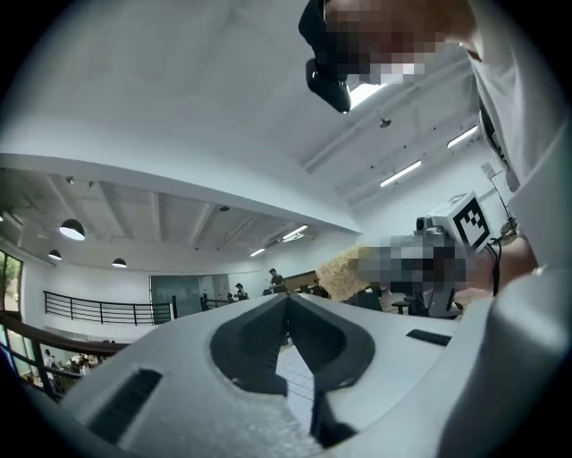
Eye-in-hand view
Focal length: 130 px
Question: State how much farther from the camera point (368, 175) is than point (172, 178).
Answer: 1.99 m

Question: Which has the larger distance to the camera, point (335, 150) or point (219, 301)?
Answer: point (219, 301)

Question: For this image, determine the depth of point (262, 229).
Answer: 3.70 m

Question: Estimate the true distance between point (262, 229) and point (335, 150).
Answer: 2.62 m

